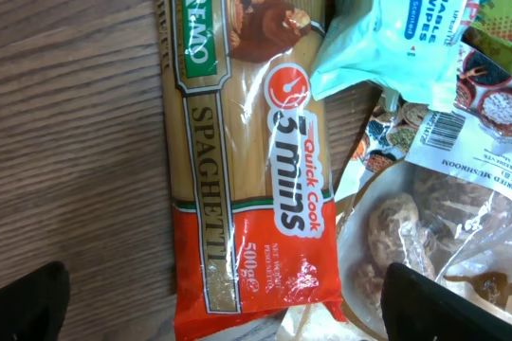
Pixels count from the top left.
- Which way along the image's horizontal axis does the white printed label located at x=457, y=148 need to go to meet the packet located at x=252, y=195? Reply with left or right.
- Left
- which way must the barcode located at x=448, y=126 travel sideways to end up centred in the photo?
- Left
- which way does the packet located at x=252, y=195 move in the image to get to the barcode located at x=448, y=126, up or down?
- Up
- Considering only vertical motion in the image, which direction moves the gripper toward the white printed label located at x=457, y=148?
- Up
